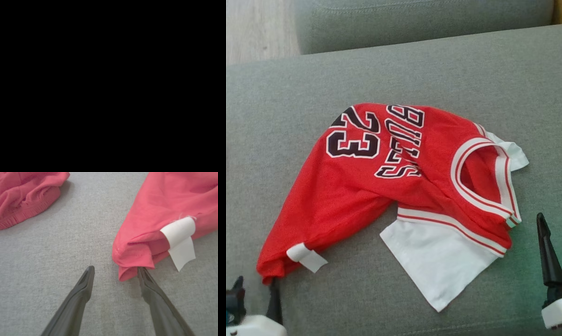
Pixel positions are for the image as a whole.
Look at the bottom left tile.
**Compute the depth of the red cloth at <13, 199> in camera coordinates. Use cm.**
16.4 cm.

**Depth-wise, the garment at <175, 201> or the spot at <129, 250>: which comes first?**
Pretty sure it's the spot at <129, 250>.

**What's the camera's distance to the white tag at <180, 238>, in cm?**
About 9.3 cm from the camera.

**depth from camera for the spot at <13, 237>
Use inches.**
Around 6.7 in.

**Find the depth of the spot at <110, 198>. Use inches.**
That's 7.6 in.

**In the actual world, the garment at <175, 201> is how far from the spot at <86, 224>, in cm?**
Close to 12.7 cm.

